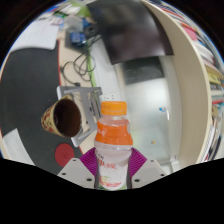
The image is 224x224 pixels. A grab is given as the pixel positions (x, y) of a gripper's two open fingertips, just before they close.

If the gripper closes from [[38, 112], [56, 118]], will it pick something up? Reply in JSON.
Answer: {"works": true}

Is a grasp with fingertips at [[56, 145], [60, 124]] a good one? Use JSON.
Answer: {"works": true}

